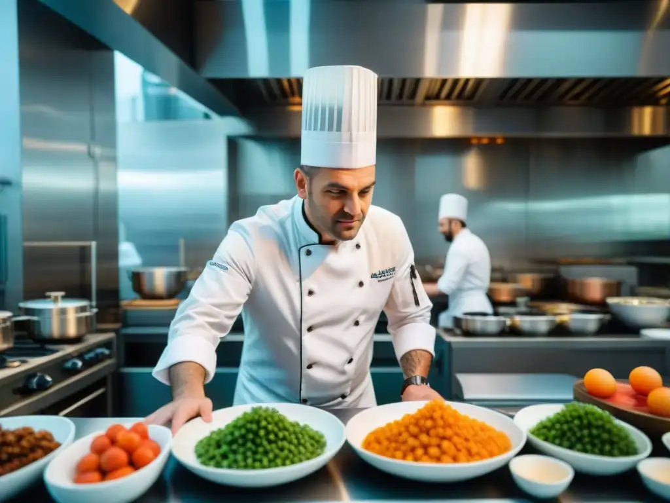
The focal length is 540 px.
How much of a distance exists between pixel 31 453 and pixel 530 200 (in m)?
4.31

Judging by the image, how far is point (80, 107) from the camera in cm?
316

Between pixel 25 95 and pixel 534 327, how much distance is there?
2.91 m

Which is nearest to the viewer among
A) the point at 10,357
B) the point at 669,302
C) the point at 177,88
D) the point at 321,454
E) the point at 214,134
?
the point at 321,454

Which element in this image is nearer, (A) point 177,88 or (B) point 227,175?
(A) point 177,88

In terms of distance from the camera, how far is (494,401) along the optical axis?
2.57m

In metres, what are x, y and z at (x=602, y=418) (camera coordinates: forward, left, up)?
(1.05, -0.52, -0.32)

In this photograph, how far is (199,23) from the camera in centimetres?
255

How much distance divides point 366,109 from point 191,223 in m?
3.23

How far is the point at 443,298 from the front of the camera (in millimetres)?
4441

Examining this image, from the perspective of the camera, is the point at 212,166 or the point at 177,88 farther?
the point at 212,166

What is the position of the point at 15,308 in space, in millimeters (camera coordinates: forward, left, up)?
(2688, 1582, -280)

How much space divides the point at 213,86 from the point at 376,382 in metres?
1.98

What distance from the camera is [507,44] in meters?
2.68

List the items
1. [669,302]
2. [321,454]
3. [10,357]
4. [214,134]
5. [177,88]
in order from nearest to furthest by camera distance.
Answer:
[321,454]
[10,357]
[177,88]
[669,302]
[214,134]

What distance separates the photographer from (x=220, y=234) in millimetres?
4555

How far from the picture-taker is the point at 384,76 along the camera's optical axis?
2721mm

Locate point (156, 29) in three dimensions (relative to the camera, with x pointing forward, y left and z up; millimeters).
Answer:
(2029, 666, 830)

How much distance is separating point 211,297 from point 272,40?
1.57 m

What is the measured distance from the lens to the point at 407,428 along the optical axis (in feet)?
3.43

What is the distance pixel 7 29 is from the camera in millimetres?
2627

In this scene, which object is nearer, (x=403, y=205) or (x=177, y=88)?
(x=177, y=88)

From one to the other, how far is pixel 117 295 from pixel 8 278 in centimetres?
91
